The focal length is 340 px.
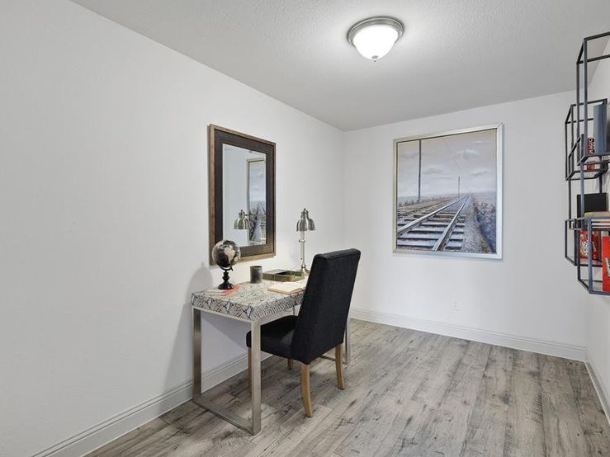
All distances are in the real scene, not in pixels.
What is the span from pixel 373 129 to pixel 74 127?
3.23 m

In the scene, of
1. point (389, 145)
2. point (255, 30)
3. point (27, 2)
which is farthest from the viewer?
point (389, 145)

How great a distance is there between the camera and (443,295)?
3729mm

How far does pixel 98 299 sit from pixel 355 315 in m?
3.09

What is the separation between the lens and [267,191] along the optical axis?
121 inches

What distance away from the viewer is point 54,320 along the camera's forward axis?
5.62 feet

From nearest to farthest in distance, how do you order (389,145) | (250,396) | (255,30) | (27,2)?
(27,2) → (255,30) → (250,396) → (389,145)

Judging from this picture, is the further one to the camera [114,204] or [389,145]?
[389,145]

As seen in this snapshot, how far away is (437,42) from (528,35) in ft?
1.75

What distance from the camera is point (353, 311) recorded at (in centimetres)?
431

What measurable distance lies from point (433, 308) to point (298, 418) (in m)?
2.20

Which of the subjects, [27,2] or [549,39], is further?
[549,39]

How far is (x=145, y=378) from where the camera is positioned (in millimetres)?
2125

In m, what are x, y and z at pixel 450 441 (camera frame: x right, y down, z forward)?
(0.82, 1.21, 1.97)

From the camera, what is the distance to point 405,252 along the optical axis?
13.0ft

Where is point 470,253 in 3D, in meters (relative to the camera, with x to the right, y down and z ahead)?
(1.72, 0.26, 3.57)

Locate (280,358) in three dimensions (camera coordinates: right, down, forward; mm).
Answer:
(-231, 1205, 3179)

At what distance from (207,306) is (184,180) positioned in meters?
0.88

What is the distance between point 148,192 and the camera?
7.00 ft

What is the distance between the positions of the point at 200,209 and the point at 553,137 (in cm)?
317

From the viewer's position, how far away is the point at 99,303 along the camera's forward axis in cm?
190

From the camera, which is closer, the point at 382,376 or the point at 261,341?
the point at 261,341

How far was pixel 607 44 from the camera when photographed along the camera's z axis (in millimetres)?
2152
